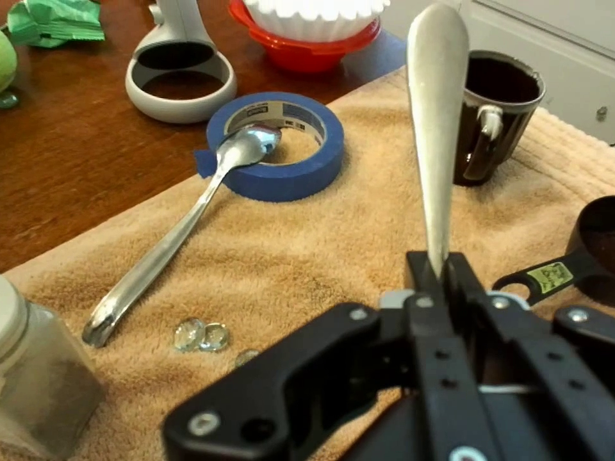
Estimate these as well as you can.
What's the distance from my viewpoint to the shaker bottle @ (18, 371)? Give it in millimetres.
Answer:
190 millimeters.
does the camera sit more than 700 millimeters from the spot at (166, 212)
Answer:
No.
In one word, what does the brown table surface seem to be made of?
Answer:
Wood
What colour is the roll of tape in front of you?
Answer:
Blue
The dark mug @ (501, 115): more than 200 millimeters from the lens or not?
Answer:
Yes.
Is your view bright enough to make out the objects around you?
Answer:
Yes, it's well enough lit
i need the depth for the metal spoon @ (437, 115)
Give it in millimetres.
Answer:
171 millimeters.
